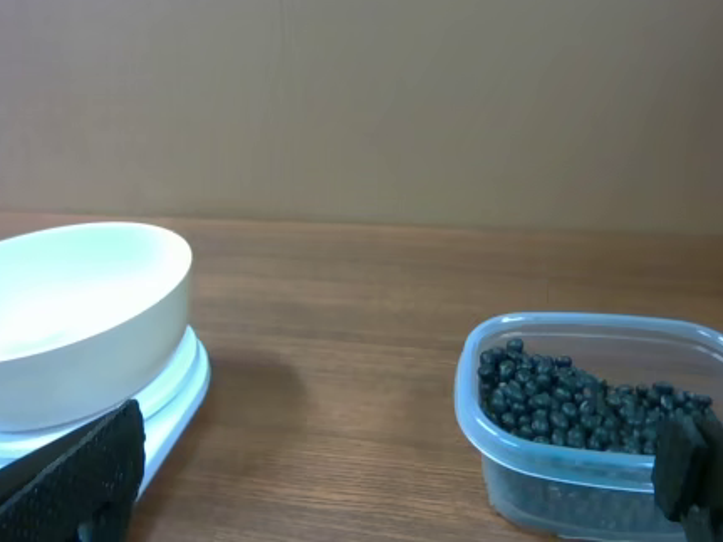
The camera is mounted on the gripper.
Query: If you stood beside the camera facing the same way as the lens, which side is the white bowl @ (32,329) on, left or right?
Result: left
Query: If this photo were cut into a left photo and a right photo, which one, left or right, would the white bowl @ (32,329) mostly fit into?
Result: left
